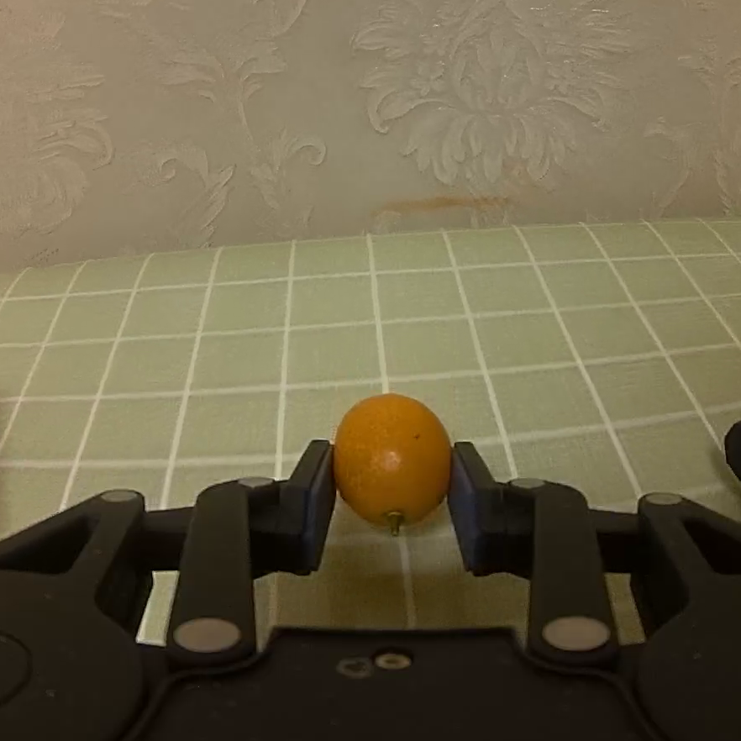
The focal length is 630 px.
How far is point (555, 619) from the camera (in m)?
0.064
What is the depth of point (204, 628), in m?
0.061
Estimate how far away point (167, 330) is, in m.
0.257
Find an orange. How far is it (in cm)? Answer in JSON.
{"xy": [392, 449], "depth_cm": 14.3}
